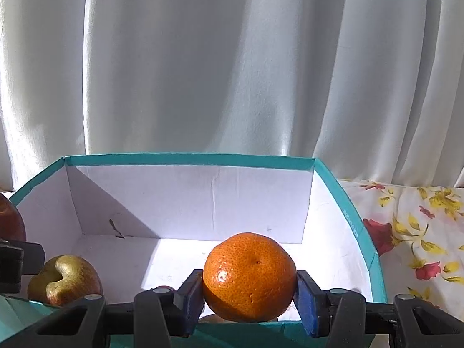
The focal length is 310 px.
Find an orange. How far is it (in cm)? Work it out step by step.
Position in the image: (249, 278)
Edge pixels: (203, 277), (296, 277)
Size in pixels = 296 − 203 = 93 px
True size ≈ 4.0 cm
Distance = focal length × true size ÷ size in pixels = 310 × 4.0 ÷ 93 = 13.3 cm
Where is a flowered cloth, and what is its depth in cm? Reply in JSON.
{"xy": [453, 248], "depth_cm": 35.4}
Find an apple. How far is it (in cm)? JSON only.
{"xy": [66, 278], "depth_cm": 22.2}
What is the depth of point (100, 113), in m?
0.39
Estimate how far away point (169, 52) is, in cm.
37.6
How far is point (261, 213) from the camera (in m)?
0.35
